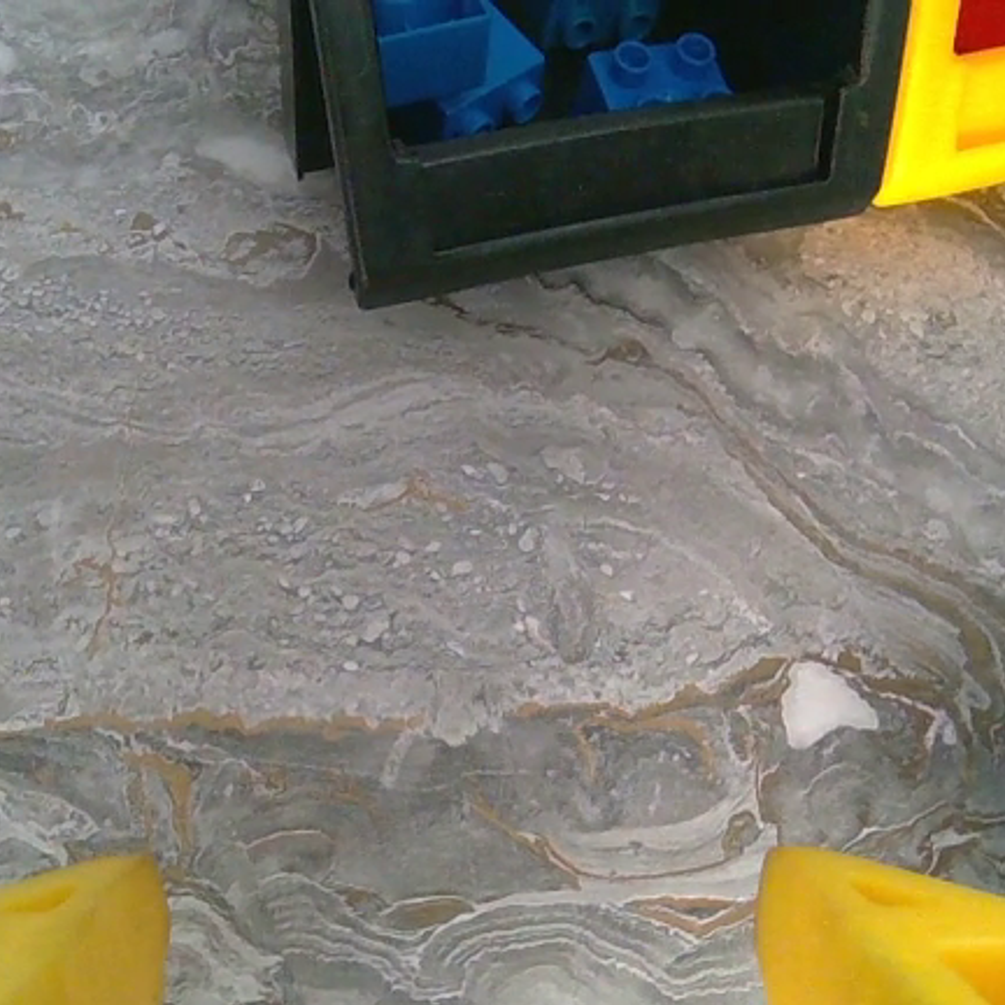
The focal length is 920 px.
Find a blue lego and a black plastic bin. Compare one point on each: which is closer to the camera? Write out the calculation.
Blue lego: pixel (636, 75), depth: about 20.8 cm
Black plastic bin: pixel (450, 215), depth: about 17.7 cm
Depths: 17.7 < 20.8
Closer: black plastic bin
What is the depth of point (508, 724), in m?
0.185
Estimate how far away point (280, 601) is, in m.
0.187
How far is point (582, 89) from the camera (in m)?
0.221
